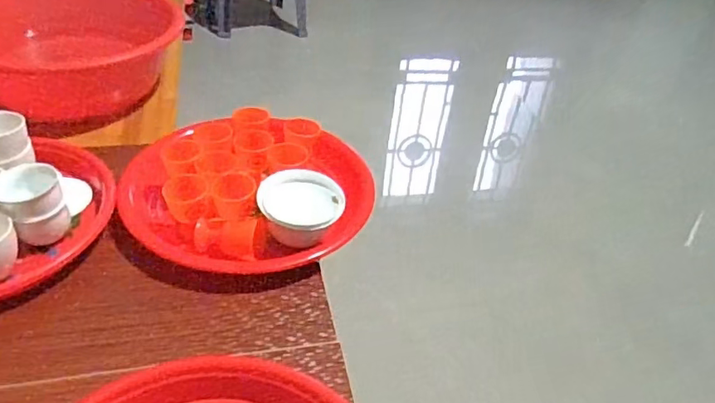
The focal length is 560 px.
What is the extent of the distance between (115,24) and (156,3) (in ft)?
0.224

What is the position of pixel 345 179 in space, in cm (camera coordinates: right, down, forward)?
(-1.3, -2.3, 60.6)

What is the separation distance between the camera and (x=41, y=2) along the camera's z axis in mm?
823

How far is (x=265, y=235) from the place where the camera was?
1.835 ft

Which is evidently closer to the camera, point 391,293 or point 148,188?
point 148,188

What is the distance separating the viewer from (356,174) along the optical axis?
0.622 m

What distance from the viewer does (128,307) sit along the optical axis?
0.508 m

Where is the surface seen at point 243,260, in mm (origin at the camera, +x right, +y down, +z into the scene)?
(-107, 55, 526)

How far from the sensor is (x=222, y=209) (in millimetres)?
539

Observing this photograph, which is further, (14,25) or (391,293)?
(391,293)

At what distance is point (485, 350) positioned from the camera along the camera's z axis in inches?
42.48

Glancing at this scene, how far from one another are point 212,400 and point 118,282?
172 millimetres

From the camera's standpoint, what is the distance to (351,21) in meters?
2.680

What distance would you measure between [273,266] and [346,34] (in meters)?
2.345

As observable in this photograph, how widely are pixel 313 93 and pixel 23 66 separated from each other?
205.1 cm

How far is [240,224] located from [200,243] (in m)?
0.042

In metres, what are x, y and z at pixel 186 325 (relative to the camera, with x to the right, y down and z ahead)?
(-0.150, 0.108, 0.491)

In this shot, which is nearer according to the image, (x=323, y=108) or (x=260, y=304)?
(x=260, y=304)

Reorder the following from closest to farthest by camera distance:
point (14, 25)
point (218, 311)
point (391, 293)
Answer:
point (218, 311) → point (14, 25) → point (391, 293)

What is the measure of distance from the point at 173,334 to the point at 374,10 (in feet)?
7.939

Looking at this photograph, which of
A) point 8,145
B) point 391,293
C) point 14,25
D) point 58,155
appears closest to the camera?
point 8,145

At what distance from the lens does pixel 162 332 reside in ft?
1.595

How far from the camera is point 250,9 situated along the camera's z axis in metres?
2.430
